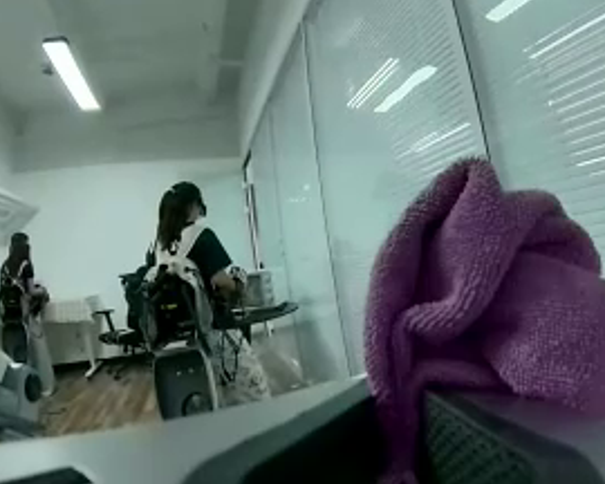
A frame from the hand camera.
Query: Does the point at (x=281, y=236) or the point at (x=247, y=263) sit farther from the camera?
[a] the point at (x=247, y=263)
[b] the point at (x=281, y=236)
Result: a
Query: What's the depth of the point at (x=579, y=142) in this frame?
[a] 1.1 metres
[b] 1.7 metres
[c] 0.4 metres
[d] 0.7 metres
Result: c
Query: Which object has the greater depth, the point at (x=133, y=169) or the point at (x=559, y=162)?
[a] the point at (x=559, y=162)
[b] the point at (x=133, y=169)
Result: b
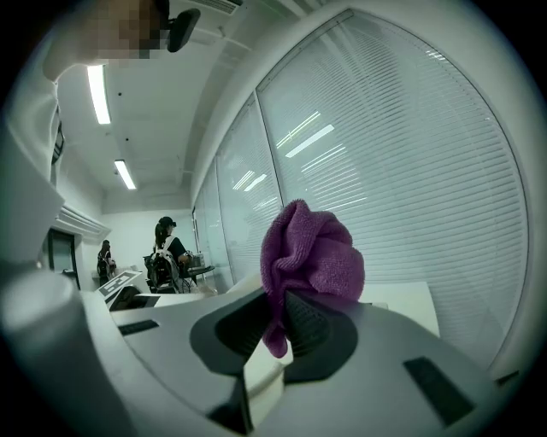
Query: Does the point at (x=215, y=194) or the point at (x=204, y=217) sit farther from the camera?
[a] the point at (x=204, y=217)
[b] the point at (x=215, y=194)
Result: a
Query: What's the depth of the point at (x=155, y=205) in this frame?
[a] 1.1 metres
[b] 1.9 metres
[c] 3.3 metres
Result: c
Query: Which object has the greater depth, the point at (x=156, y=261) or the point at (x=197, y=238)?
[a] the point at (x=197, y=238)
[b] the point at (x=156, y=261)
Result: a
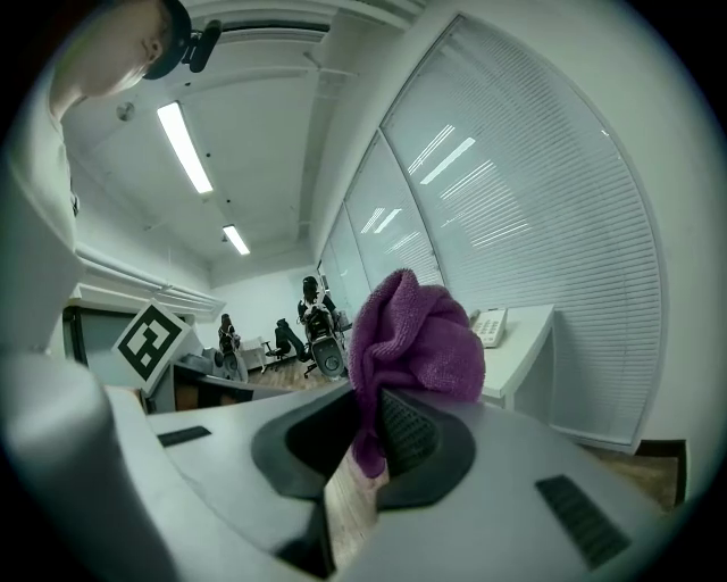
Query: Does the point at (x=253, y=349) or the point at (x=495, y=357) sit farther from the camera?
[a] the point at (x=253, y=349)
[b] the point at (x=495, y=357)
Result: a
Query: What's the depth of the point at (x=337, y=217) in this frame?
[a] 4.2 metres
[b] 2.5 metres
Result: b
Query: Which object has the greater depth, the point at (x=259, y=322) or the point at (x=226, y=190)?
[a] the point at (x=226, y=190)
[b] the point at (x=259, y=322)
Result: b
